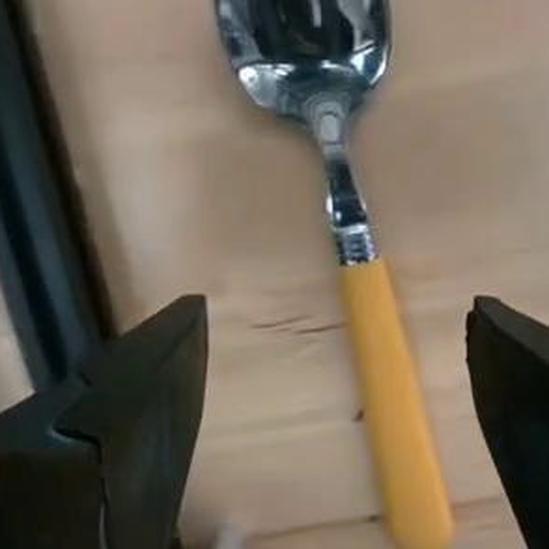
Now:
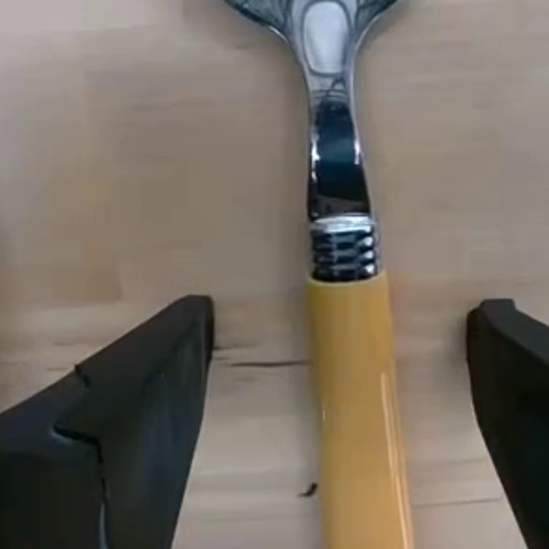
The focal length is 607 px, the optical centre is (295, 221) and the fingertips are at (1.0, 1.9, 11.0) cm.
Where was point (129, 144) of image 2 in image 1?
[220, 197]
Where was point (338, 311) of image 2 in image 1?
[357, 286]
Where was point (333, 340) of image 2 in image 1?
[359, 301]
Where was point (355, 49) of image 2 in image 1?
[348, 127]
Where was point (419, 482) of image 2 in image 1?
[436, 405]
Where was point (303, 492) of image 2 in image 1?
[354, 417]
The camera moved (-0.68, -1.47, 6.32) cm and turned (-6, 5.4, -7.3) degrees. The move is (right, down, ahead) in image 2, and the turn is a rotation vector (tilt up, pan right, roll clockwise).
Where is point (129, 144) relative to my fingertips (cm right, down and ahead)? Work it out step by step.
Same point in image 1: (220, 197)
Lens distortion: small
With the camera's turn undone = (220, 197) rotated by (6, -5.4, 7.3) degrees = (168, 119)
Shift in x = 168 - 129 = 39 px
Pixels from centre = 168 - 295 = -127 px
Depth = (focal length · move right - pixels from centre · move ahead) / shift = (607 · (-0.68) - (-127) · 6.32) / 39 = (-412.76 - (-802.64)) / 39 = 389.88 / 39 = 10.0 cm
Right of the camera = (x - centre x) · depth / focal length = (129 - 295) · 10.0 / 607 = -2.7 cm
Down from the camera = (y - centre y) · depth / focal length = (144 - 221) · 10.0 / 607 = -1.3 cm
From the fingertips = (right, down, depth) - fingertips = (-2.7, -1.3, 10.0) - (1.0, 1.9, 11.0) = (-3.7, -3.2, -1.0) cm
Between the fingers? no
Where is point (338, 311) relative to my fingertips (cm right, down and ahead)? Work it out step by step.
Same point in image 1: (357, 286)
Lens distortion: small
With the camera's turn undone = (357, 286) rotated by (6, -5.4, 7.3) degrees = (295, 226)
Shift in y = 226 - 311 = -85 px
Pixels from centre = 226 - 221 = 5 px
Depth = (focal length · move down - pixels from centre · move ahead) / shift = (607 · (-1.47) - 5 · 6.32) / (-85) = (-892.29 - 31.6) / (-85) = -923.89 / (-85) = 10.9 cm
Right of the camera = (x - centre x) · depth / focal length = (338 - 295) · 10.9 / 607 = 0.8 cm
Down from the camera = (y - centre y) · depth / focal length = (311 - 221) · 10.9 / 607 = 1.6 cm
From the fingertips = (right, down, depth) - fingertips = (0.8, 1.6, 10.9) - (1.0, 1.9, 11.0) = (-0.2, -0.3, -0.1) cm
Between the fingers? yes
